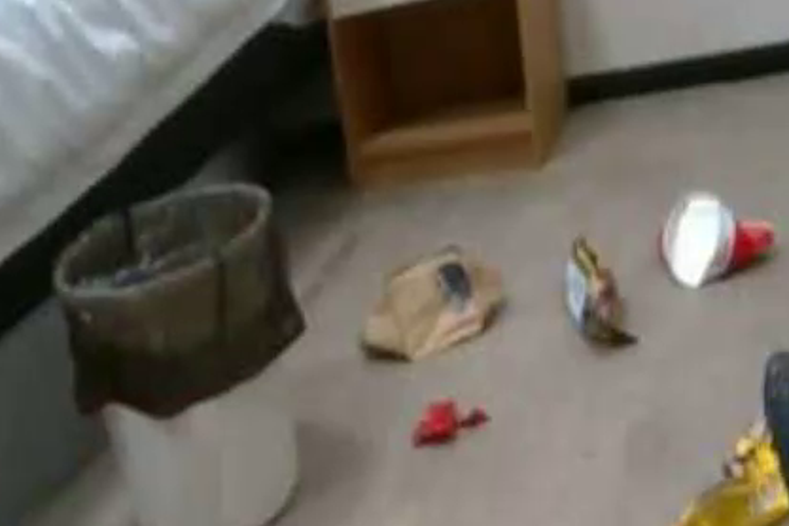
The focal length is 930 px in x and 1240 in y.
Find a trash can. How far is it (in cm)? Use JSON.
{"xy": [175, 286], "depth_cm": 91.9}
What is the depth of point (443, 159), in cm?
186.2
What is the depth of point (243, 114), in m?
1.69
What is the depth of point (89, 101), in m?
1.23
